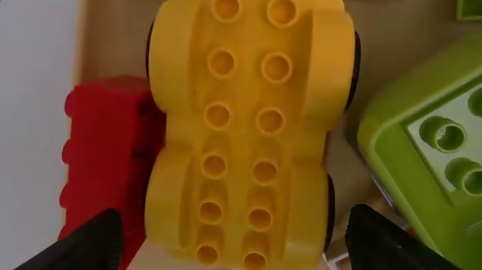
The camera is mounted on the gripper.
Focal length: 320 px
How far does the red brick at <100, 147> sit to either side of the jaws? Roughly is fine. Tell me briefly.
Close to 4 centimetres to the left.

Say whether I should move up or down, in my camera's view, to point at the red brick at <100, 147>. Answer in a sentence.
Shift up.

